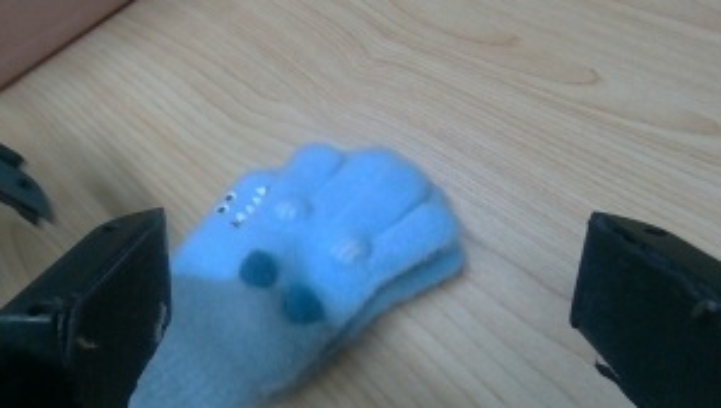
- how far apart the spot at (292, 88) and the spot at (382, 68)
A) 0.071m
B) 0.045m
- B)
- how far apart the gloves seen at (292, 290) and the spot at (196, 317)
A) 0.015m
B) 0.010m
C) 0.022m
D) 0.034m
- D)
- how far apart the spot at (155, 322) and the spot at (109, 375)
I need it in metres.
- 0.017m
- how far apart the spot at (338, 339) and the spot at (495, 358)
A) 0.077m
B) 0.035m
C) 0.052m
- C)
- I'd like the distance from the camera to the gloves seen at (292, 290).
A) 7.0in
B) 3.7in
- A)
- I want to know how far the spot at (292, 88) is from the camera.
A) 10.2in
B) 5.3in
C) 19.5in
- A)
